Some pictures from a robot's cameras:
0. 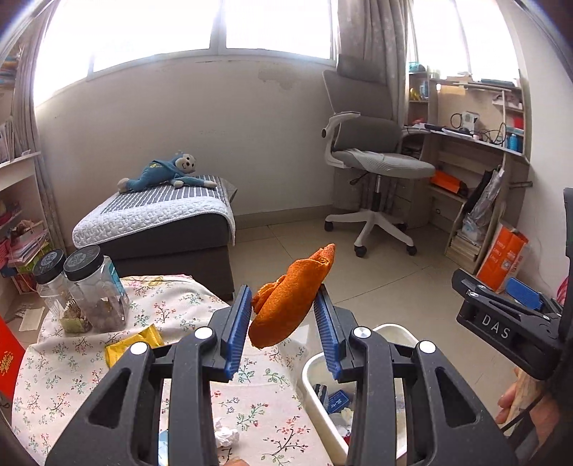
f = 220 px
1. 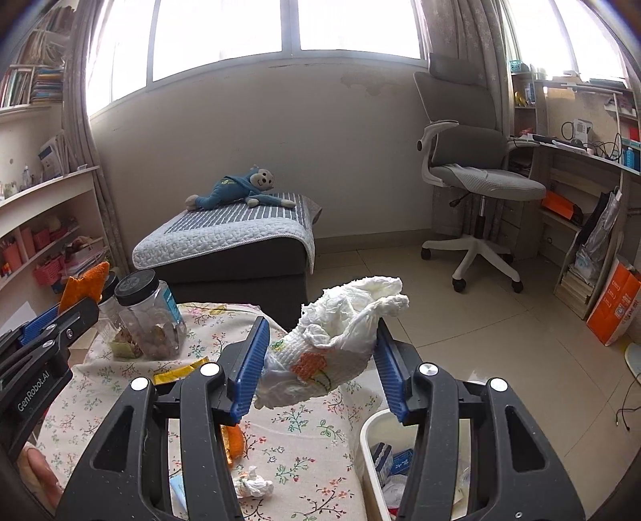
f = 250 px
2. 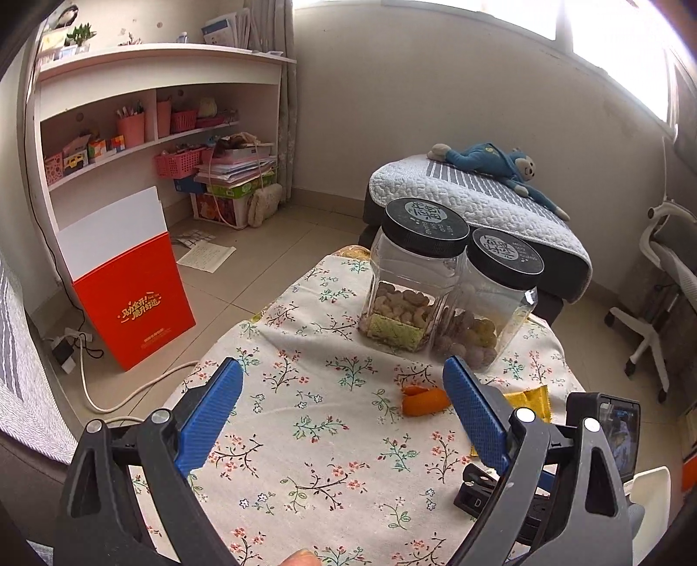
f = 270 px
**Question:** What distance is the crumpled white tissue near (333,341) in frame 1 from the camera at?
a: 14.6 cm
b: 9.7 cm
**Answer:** b: 9.7 cm

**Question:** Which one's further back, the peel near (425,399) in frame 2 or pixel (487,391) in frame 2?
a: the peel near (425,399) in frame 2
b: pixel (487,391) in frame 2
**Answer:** a: the peel near (425,399) in frame 2

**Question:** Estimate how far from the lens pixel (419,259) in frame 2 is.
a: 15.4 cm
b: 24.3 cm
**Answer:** b: 24.3 cm

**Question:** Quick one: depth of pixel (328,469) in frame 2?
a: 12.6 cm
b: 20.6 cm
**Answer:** b: 20.6 cm

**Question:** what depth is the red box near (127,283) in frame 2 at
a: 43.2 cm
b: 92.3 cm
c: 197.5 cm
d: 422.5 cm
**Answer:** a: 43.2 cm

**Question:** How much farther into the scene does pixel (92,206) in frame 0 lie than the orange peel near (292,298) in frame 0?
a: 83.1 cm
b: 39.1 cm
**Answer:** a: 83.1 cm

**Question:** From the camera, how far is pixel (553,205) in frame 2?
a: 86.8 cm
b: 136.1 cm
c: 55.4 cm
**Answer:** c: 55.4 cm

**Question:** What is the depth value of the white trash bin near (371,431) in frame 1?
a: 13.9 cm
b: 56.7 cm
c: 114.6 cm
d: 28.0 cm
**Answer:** d: 28.0 cm

